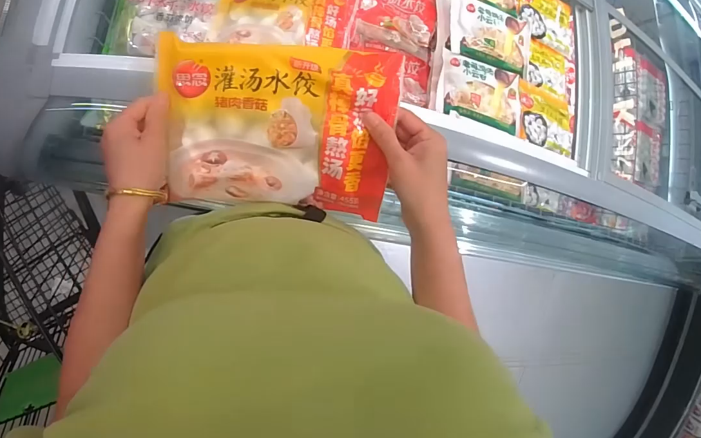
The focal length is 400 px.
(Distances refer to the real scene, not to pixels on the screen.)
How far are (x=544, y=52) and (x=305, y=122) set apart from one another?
933mm

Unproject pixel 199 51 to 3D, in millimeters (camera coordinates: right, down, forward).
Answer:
(-134, -158, 324)

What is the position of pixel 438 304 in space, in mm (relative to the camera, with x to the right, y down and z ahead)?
(88, 82, 373)

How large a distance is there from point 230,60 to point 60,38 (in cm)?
23.6

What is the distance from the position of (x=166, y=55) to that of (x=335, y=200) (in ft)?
0.73

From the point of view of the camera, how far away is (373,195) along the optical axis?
1.370 feet

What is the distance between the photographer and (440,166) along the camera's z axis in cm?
36.8

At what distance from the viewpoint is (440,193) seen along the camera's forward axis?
0.36 metres

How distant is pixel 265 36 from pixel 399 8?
1.248ft

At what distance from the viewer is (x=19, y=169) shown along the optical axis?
14.91 inches

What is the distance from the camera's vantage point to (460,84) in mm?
815

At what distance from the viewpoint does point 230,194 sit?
1.312 ft

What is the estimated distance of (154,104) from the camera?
1.096ft

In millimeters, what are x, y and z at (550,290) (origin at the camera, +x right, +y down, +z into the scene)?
(946, 317, 1649)

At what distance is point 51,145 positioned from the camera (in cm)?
46.3

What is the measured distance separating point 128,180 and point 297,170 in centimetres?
16.4

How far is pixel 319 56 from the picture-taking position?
349 millimetres
